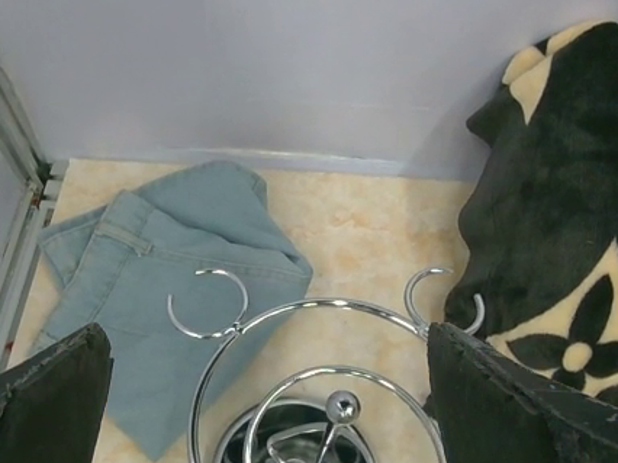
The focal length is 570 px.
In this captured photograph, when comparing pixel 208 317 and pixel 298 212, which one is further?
pixel 298 212

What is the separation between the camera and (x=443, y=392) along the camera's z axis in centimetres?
13.5

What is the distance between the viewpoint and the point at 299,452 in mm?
478

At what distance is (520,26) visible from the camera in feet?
1.740

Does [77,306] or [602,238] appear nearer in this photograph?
[602,238]

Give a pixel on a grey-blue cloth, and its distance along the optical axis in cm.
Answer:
[179,286], 54.0 cm

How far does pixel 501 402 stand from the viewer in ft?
0.332

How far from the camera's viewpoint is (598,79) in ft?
1.571

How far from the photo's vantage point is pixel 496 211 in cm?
51.8

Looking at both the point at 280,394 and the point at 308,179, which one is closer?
the point at 280,394

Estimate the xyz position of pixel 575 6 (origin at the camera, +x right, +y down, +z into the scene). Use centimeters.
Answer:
(22.8, -19.2, 51.3)

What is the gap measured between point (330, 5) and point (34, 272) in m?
0.407

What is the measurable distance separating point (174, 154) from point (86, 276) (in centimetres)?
19.4

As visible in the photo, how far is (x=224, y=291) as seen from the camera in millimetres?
535

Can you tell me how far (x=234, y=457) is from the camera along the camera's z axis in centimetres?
47.4

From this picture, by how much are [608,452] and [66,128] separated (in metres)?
0.667

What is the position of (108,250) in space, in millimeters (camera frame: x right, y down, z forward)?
(-199, 19, 549)

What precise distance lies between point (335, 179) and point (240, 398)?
0.914 feet
